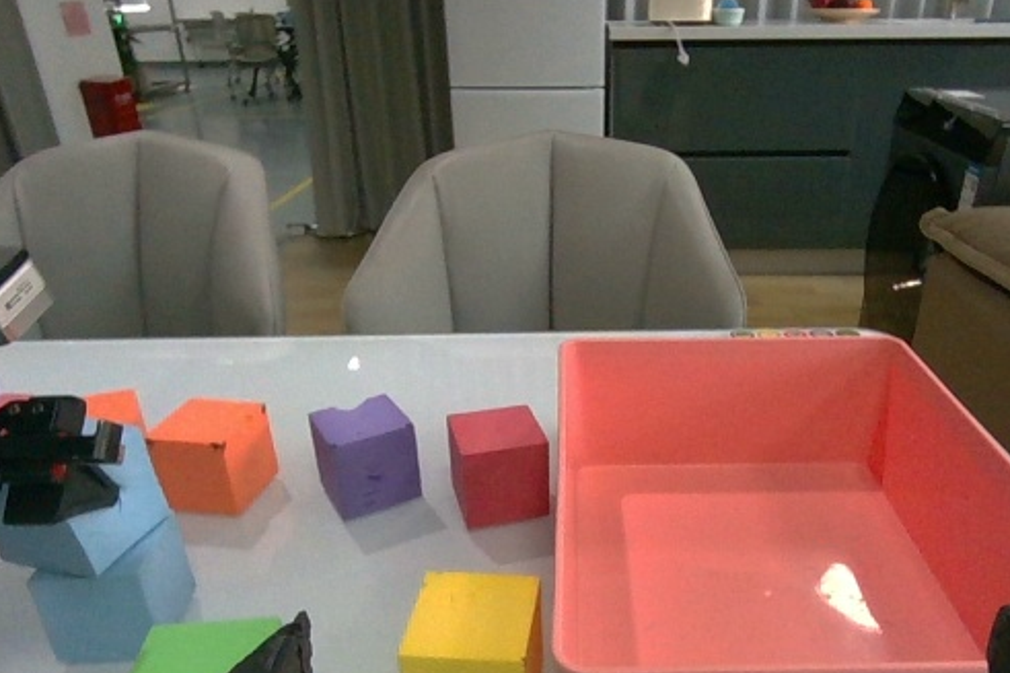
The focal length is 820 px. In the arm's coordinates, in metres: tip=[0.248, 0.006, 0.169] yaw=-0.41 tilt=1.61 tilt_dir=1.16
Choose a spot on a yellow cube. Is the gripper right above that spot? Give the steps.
Yellow cube: at (472, 657)
Going straight down, the gripper lands: below the image
Offset right in the image ≈ -0.050 m
Offset up in the image ≈ 0.210 m
Image right, in the arm's axes = (cos(yaw), sin(yaw)) = (cos(-0.41), sin(-0.41)) = (0.917, -0.399)
Image up, in the arm's axes = (-sin(yaw), cos(yaw)) = (0.399, 0.917)
Move = offset right · image right + offset up · image up = -0.050 · (0.917, -0.399) + 0.210 · (0.399, 0.917) = (0.038, 0.213) m
Goal = tip + move = (0.248, 0.006) + (0.038, 0.213) = (0.286, 0.219) m
Distance to move = √(0.038² + 0.213²) = 0.216 m
Lined up (within 0.02 m)? 0.216 ≥ 0.02, so no
